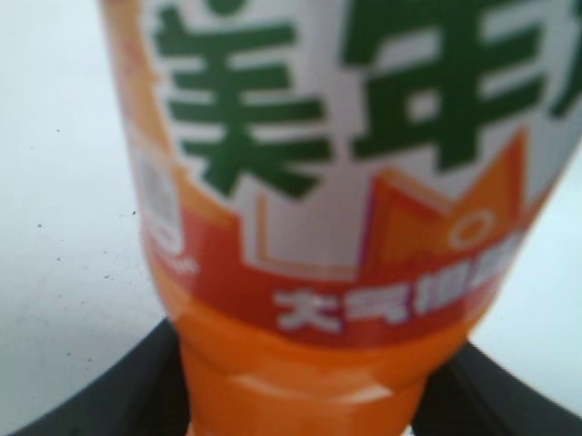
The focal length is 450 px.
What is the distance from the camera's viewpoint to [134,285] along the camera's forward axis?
19.4 centimetres

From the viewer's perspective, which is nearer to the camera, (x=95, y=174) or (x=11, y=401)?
(x=11, y=401)

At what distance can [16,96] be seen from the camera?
0.801 feet

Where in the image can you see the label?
(346, 183)

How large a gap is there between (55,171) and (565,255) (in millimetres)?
253

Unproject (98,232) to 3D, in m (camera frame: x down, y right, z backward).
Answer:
(0.014, -0.090, -0.210)

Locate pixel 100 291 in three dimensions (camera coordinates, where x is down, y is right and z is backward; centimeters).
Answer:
(3.7, -8.1, -19.2)

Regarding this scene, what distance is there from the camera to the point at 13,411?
0.534 ft

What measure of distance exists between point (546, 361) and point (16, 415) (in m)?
0.211

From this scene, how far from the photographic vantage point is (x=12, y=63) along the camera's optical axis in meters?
0.250

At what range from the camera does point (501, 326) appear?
20.0 centimetres

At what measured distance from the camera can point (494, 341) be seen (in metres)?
0.198

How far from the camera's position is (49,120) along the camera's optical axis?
0.240 metres

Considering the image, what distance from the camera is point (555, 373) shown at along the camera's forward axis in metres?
0.190

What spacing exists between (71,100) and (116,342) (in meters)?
0.140

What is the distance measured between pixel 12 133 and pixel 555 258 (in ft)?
0.916
